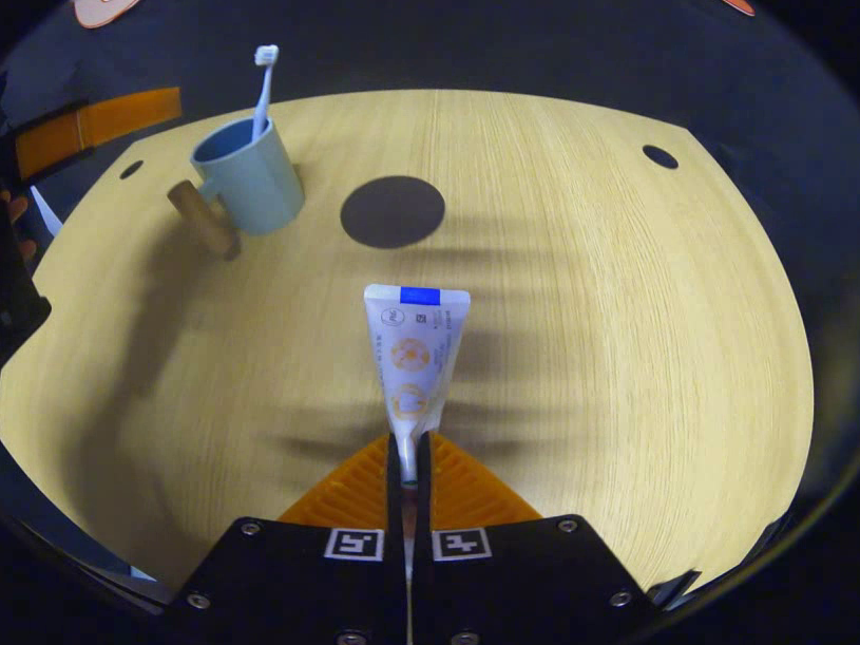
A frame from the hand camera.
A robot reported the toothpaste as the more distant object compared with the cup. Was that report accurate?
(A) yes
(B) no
(B) no

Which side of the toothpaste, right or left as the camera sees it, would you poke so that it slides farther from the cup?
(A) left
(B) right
(A) left

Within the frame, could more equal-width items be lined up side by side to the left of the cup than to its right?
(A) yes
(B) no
(B) no

